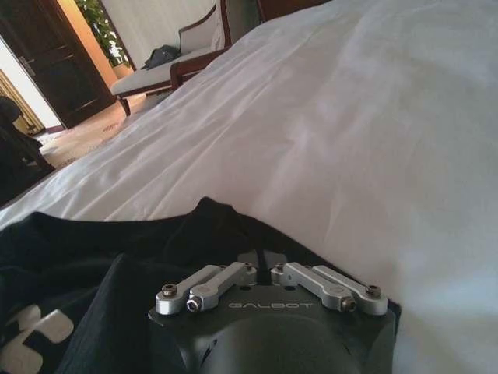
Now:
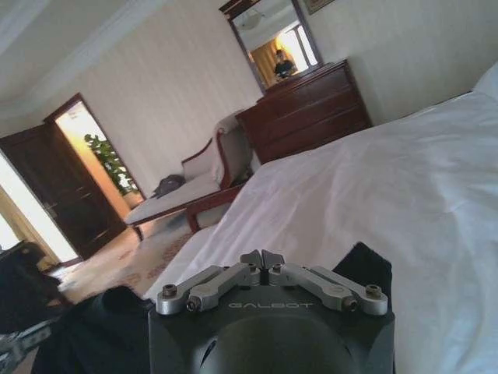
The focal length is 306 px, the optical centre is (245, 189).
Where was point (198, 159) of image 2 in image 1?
[197, 29]
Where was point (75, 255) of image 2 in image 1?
[58, 122]
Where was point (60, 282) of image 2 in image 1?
[41, 145]
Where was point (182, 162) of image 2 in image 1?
[179, 31]
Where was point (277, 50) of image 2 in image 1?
out of view
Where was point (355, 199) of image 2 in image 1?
[391, 30]
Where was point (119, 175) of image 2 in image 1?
[110, 42]
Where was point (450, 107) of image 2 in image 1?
out of view
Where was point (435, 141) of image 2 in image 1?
out of view
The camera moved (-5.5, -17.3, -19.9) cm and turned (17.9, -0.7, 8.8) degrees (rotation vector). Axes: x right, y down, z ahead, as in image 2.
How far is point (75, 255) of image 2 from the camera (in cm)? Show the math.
In image 1: (58, 122)
Lens distortion: small
With the camera's turn undone = (58, 122) rotated by (-17.9, 0.7, -8.8) degrees = (63, 247)
Parallax in x = 63 - 75 = -12 px
Pixels from centre = 63 - 245 = -182 px
Depth = (focal length * move right - pixels from centre * move ahead) / parallax = (306 * (-5.5) - (-182) * (-19.9)) / (-12) = (-1683 - 3621.8) / (-12) = -5304.8 / (-12) = 442.1 cm
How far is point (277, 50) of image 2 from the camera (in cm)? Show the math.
In image 1: out of view, so can't triangulate
Estimated depth ~ 307.6 cm
